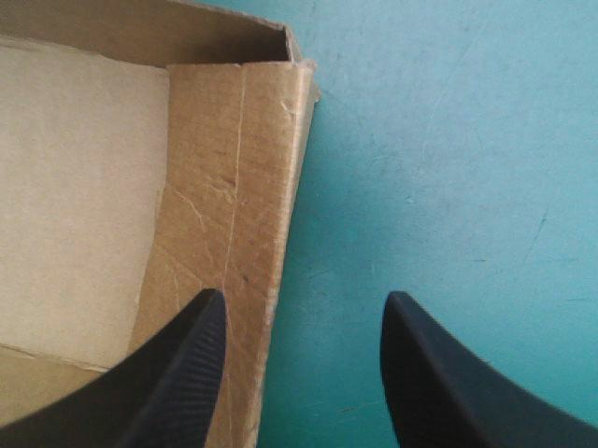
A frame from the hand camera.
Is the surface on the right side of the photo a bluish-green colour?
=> Yes, it is.
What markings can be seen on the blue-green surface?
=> Fine scratches and scuffs
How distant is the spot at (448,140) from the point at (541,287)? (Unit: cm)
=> 9.1 cm
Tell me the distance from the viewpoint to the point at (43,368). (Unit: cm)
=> 26.3 cm
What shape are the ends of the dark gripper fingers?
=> Rounded, tapering tips
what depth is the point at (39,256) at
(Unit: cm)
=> 25.9 cm
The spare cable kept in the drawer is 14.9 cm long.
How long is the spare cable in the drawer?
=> The spare cable is 14.9 cm long.
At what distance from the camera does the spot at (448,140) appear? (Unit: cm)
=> 24.2 cm
